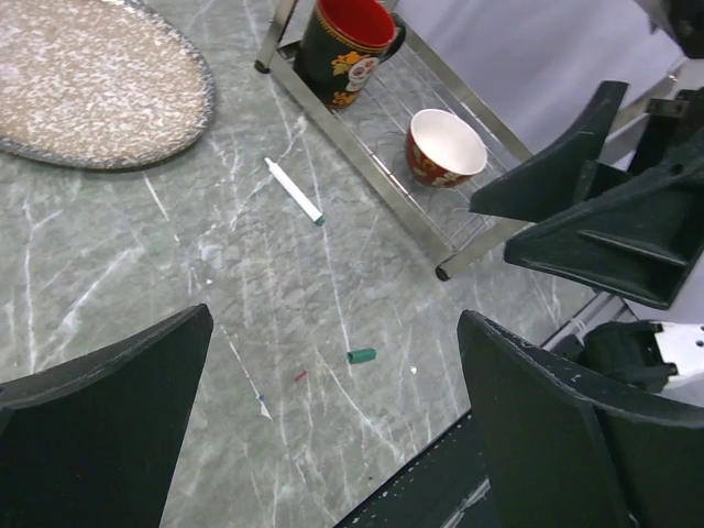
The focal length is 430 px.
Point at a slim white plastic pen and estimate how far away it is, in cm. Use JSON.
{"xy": [275, 169], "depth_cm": 52.2}
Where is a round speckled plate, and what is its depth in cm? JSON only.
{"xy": [108, 88], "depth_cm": 46.6}
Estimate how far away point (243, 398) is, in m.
0.393
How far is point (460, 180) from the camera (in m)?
0.563
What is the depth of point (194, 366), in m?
0.135
